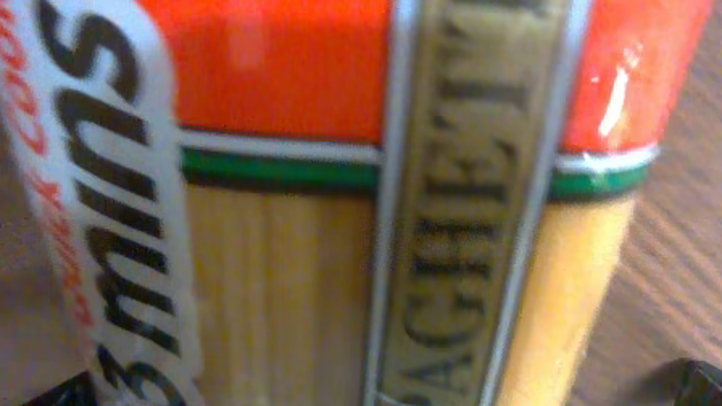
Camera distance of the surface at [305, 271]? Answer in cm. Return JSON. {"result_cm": 5.7}
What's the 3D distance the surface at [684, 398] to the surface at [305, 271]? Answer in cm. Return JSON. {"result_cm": 7.0}
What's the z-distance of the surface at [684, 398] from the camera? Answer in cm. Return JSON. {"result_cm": 8.3}
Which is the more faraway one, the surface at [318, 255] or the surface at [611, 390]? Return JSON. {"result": "surface at [611, 390]"}
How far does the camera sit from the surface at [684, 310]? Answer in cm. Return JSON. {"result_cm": 8.6}
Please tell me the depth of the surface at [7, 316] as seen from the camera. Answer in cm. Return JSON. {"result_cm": 11.7}
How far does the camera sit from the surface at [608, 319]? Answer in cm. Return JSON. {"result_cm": 9.0}
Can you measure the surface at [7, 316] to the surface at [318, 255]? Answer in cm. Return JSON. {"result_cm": 9.5}
